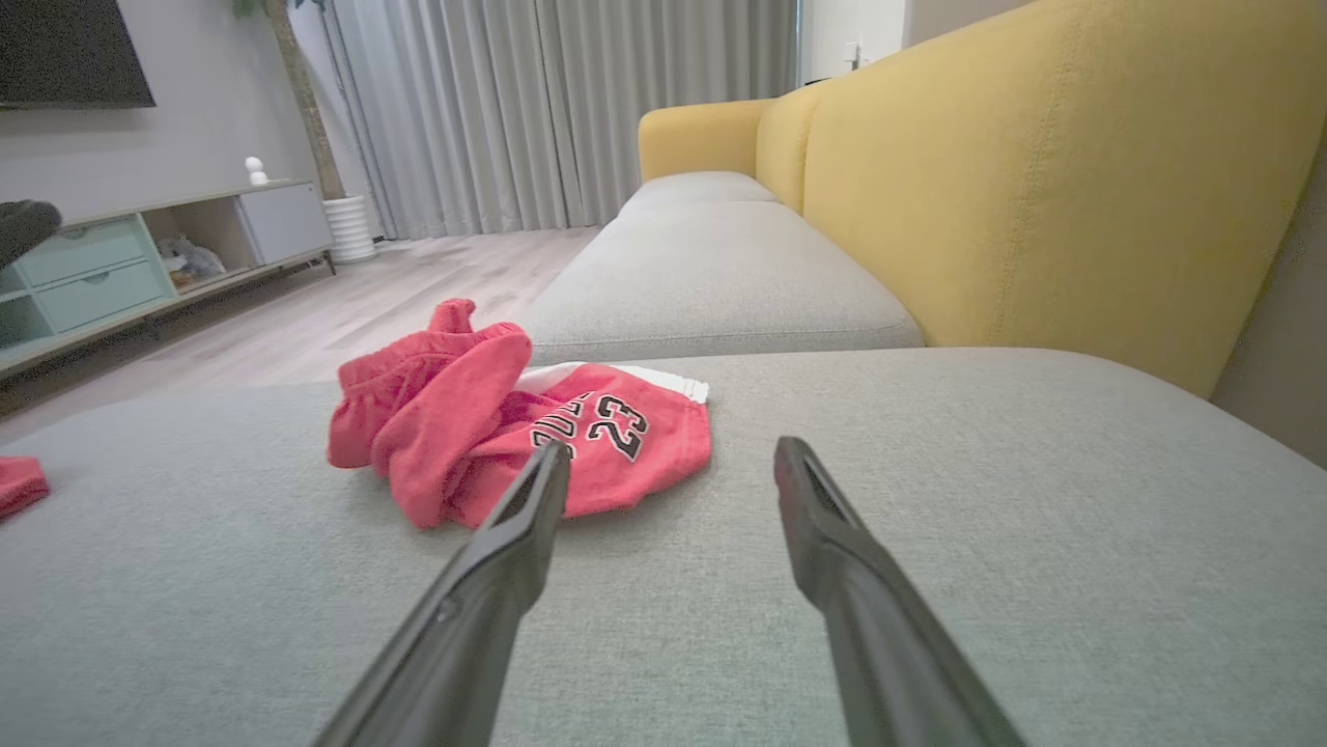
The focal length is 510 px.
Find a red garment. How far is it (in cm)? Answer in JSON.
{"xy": [444, 418], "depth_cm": 25.1}
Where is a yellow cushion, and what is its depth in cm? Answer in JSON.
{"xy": [1062, 157], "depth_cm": 47.4}
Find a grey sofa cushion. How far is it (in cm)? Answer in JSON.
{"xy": [1099, 522], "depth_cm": 24.7}
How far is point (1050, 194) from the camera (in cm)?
49.0
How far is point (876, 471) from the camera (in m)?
0.288
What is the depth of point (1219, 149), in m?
0.447
